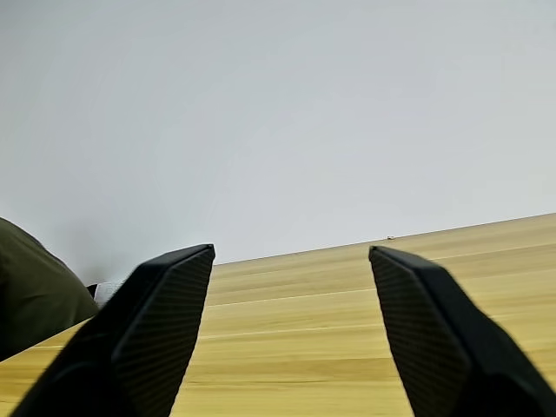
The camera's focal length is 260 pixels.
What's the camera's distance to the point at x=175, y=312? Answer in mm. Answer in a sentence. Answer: The point at x=175, y=312 appears at a camera distance of 70 millimeters.
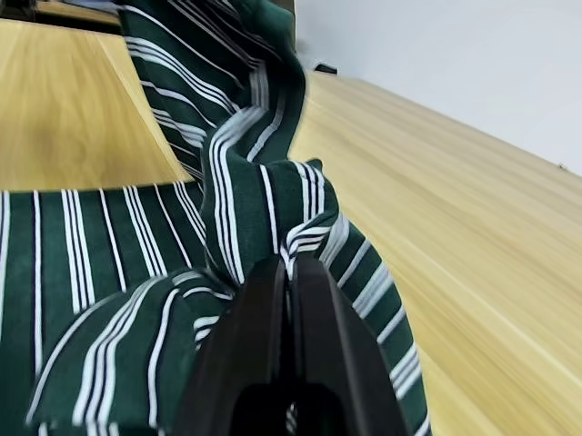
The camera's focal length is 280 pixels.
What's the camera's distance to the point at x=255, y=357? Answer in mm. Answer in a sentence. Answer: The point at x=255, y=357 appears at a camera distance of 61 millimeters.
